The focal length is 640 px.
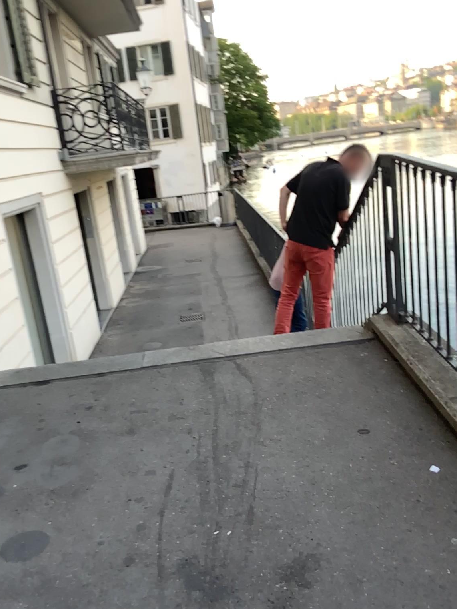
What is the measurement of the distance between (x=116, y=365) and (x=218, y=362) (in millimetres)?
687

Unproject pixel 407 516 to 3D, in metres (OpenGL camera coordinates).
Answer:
(0.67, -0.79, -2.37)

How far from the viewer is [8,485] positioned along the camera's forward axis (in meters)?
2.83

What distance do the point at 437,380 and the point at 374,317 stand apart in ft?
3.18

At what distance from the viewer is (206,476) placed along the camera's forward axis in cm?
275

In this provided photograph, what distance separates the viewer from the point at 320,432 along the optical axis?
302 cm

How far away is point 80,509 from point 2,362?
7.73 ft

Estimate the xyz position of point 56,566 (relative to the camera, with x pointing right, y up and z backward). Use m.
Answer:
(-0.63, -0.96, -2.27)

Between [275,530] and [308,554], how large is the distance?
0.18 m

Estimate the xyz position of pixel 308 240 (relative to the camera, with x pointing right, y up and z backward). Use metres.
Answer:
(0.62, 0.50, -5.00)

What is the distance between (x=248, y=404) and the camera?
133 inches

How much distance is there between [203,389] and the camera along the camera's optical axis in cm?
365

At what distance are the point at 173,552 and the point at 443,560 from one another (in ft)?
3.09

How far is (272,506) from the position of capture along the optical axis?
2.50m

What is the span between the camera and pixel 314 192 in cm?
494

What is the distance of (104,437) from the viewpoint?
320 cm

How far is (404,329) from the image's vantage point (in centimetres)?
367

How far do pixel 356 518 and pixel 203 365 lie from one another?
183 centimetres
